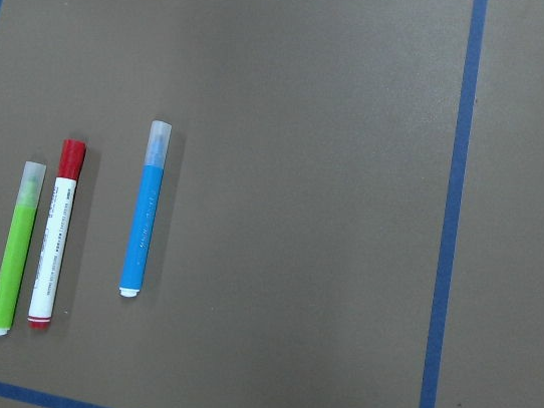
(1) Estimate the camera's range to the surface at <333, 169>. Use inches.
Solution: 13.6 inches
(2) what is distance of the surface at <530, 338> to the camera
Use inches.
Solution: 12.5 inches
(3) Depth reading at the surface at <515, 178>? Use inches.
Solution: 13.1 inches
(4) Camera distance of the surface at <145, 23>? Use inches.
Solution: 14.9 inches
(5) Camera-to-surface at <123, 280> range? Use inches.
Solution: 13.4 inches
